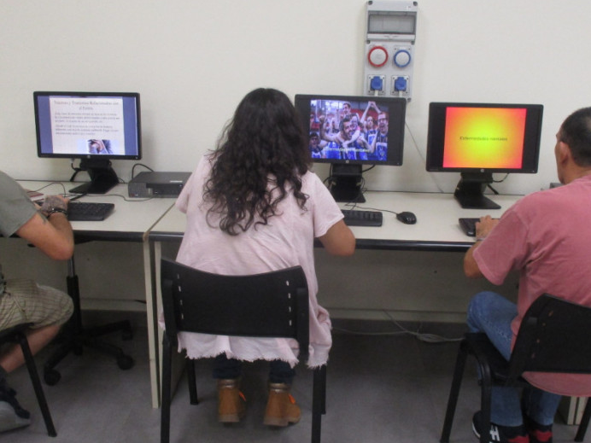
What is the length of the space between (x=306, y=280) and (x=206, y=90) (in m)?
1.36

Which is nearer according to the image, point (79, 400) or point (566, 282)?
point (566, 282)

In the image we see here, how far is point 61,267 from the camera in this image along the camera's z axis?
270 centimetres

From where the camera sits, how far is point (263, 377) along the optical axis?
229 cm

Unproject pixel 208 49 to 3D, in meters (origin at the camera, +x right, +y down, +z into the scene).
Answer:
(-0.38, -0.76, 2.39)

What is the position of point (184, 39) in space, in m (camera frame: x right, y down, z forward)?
(-0.49, -0.81, 2.38)

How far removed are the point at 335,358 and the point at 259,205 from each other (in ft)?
3.93

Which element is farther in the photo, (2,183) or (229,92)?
(229,92)

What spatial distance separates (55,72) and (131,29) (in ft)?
1.37

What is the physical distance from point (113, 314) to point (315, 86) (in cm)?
151

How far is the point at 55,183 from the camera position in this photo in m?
2.55

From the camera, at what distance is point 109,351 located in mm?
2350

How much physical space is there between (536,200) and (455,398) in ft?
2.53

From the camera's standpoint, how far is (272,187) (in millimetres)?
1530

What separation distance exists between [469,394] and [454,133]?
1.07m

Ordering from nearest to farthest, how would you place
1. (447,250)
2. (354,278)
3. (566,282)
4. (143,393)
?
(566,282) < (447,250) < (143,393) < (354,278)

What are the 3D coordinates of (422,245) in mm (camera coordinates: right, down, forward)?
(424, 80, 1805)

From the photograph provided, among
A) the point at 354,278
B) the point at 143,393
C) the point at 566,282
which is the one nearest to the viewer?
the point at 566,282

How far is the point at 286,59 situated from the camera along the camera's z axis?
7.81 ft

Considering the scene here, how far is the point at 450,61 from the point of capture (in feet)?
7.70

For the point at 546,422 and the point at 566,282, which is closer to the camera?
the point at 566,282

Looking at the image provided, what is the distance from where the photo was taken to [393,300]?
266 centimetres

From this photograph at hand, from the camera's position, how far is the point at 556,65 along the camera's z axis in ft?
7.66
